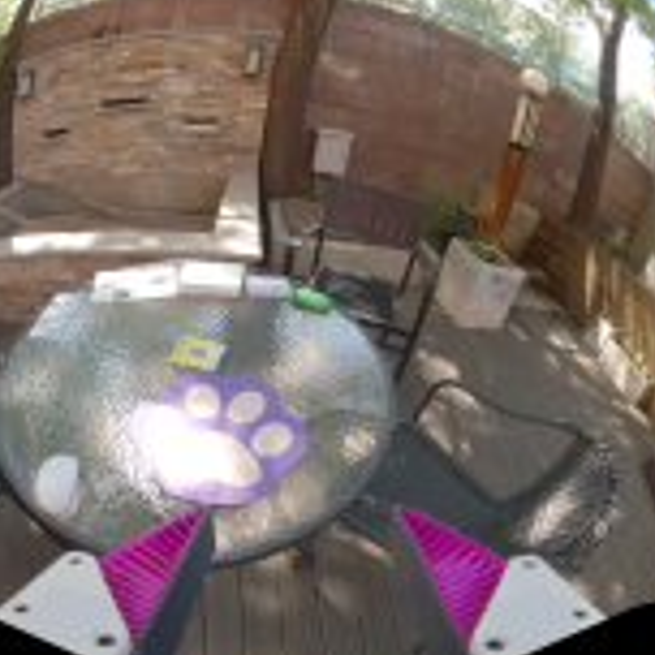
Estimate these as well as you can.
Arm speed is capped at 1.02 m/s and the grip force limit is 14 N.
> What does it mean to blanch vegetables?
Boil them briefly, then cool them in ice water.
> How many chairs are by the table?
There are two chairs by the table.
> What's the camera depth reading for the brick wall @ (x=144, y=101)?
~2.60 m
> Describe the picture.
A gripper with pink-lined fingers faces a round glass patio table holding a purple paw-shaped mat, a white mouse-like object and a few other small items, with chairs, trees and walls around it.
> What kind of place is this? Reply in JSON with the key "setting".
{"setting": "outdoor patio"}
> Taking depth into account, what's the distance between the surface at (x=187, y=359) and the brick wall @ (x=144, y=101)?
~3.18 m
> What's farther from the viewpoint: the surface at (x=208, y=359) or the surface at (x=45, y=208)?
The surface at (x=45, y=208)
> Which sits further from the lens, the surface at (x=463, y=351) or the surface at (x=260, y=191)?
The surface at (x=260, y=191)
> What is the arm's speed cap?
1.02 m/s
